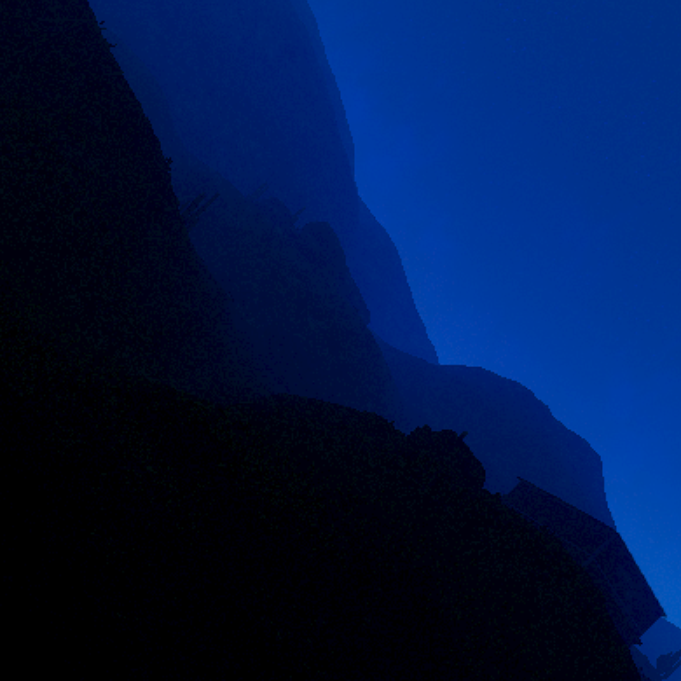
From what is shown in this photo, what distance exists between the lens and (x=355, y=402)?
59.1 metres

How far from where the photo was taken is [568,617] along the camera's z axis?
774 inches

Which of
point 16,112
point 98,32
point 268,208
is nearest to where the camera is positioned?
point 16,112

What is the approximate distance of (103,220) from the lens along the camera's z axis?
25246 millimetres

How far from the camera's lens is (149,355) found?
2705cm

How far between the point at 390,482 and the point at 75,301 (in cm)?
1512

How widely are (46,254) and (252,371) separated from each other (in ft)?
78.9

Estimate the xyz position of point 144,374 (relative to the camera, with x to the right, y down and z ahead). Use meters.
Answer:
(-9.08, 1.61, 24.69)

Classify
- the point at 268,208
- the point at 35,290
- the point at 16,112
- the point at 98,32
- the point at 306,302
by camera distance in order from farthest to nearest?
the point at 268,208, the point at 306,302, the point at 98,32, the point at 16,112, the point at 35,290

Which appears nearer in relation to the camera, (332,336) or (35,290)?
(35,290)

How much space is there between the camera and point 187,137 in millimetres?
81170

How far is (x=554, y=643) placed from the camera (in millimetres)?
18673

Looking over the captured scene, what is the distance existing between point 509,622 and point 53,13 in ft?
113

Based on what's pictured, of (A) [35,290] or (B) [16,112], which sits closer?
(A) [35,290]

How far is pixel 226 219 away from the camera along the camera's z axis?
2415 inches

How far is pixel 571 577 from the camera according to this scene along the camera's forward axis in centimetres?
2150

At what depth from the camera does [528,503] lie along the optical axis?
1616 inches

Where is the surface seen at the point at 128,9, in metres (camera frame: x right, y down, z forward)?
(-30.39, -45.96, 81.72)

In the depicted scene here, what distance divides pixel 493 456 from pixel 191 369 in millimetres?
51862

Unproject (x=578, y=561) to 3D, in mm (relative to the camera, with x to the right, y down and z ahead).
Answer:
(14757, 14060, 35758)

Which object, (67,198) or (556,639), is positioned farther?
(67,198)

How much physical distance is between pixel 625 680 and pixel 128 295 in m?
25.0

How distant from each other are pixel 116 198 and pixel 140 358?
7601 mm
